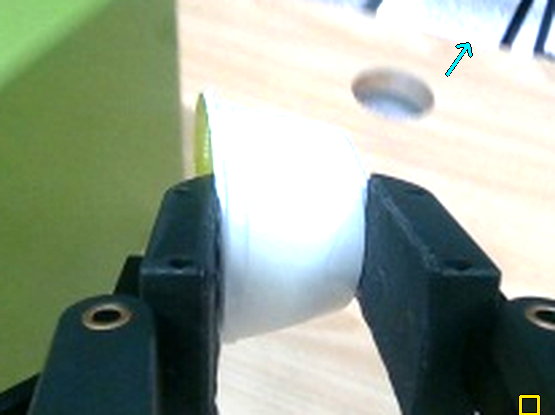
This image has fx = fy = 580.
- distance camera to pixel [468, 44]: 40.9 centimetres
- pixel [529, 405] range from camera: 6.3 centimetres
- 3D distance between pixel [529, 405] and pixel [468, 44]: 38.5 centimetres
